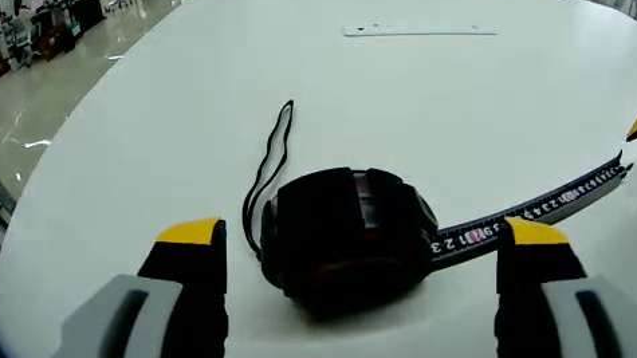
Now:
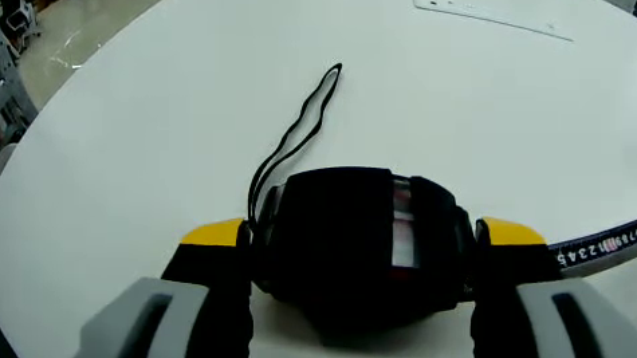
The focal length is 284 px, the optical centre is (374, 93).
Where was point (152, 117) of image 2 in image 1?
[135, 178]
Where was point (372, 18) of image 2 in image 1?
[310, 53]
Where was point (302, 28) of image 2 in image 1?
[249, 74]
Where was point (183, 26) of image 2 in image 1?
[139, 89]
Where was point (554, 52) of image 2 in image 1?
[481, 49]
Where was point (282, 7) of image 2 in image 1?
[226, 57]
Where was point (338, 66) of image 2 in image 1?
[290, 102]
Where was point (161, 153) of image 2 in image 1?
[153, 208]
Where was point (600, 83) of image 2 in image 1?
[530, 66]
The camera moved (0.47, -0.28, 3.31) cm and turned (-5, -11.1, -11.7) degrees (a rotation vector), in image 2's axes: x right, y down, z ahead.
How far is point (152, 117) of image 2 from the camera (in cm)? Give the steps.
In image 1: (135, 178)
Lens distortion: too large to triangulate
Depth ≈ 18.6 cm
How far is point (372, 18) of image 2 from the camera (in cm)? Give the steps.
In image 1: (310, 53)
Lens distortion: small
Corrected for the turn = (310, 53) rotated by (5, 11.1, 11.7) degrees = (377, 22)
Parallax in x = 377 - 372 = 5 px, too small to triangulate
Depth ≈ 35.5 cm
